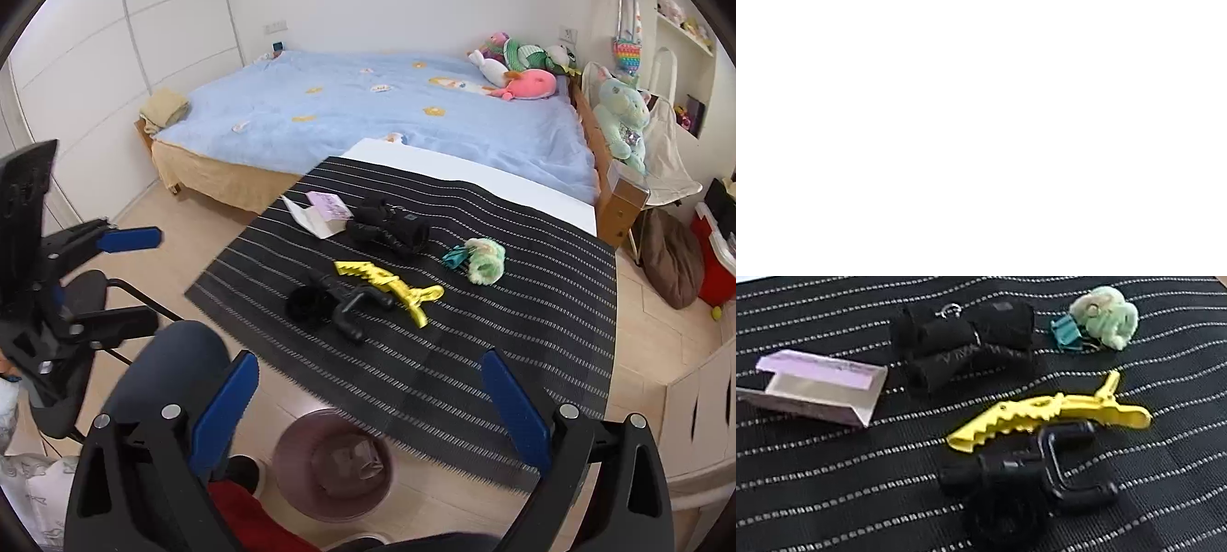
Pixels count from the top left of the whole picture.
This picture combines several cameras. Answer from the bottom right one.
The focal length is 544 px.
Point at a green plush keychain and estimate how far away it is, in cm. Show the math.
Pixel: (1104, 320)
Edges: (1087, 336), (1124, 297)
Apparent size = sqrt((1124 - 1087)^2 + (336 - 297)^2) = 54 px
True size: about 3.5 cm
Distance = focal length * true size / apparent size = 544 * 3.5 / 54 = 35.3 cm
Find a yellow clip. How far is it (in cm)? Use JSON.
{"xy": [1046, 416], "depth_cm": 27.7}
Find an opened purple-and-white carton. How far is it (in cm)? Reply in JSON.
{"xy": [816, 389], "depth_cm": 26.7}
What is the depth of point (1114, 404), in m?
0.28
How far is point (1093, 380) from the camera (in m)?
0.32
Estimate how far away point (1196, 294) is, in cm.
41.0
